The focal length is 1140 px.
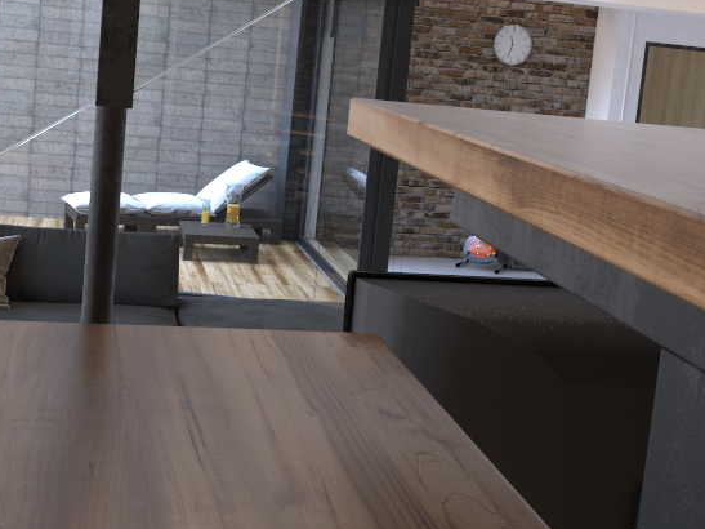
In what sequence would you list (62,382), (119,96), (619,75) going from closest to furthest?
1. (62,382)
2. (119,96)
3. (619,75)

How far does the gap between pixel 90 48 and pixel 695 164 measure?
50 centimetres

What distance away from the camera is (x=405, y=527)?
1.85ft

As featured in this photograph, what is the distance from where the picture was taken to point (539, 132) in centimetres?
70

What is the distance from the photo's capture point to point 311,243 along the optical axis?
278 inches

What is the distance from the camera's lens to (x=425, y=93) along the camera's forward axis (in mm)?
10030

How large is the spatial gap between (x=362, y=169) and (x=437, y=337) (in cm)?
604

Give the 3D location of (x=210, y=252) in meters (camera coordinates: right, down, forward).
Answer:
(-0.88, -0.08, 7.11)

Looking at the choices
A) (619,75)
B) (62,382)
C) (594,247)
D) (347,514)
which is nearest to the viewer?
(594,247)

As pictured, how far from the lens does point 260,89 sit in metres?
6.89

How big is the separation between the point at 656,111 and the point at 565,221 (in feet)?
32.8

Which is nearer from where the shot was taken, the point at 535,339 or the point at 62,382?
the point at 62,382

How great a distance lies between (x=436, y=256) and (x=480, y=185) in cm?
982

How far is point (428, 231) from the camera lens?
1031cm

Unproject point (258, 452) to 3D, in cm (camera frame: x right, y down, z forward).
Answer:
(-5, 10, 64)

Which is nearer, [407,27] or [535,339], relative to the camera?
[535,339]

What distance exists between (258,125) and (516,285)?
6.04 metres

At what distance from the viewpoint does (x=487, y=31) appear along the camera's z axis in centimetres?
1003

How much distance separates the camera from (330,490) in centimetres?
60

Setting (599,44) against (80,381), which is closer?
(80,381)

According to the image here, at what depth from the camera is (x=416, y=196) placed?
10.2 metres

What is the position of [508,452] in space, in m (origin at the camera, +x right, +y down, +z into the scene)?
(0.13, 0.15, 0.95)

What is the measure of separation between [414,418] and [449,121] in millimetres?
186
